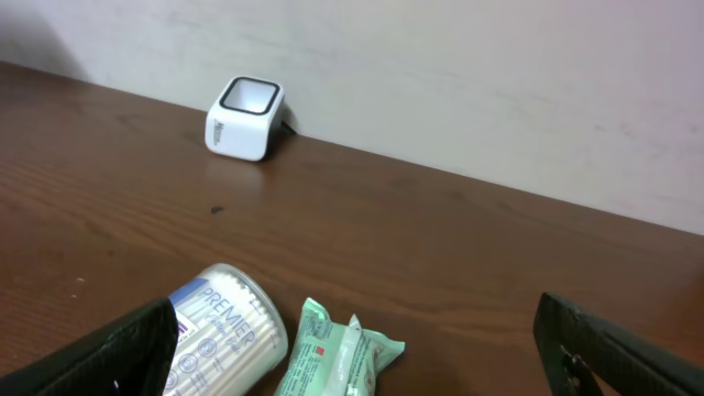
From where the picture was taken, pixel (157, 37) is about fifty-nine centimetres away.
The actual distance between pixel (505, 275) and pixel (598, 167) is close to thirty centimetres.
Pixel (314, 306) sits twenty-eight centimetres from the camera.
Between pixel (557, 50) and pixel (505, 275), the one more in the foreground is pixel (505, 275).
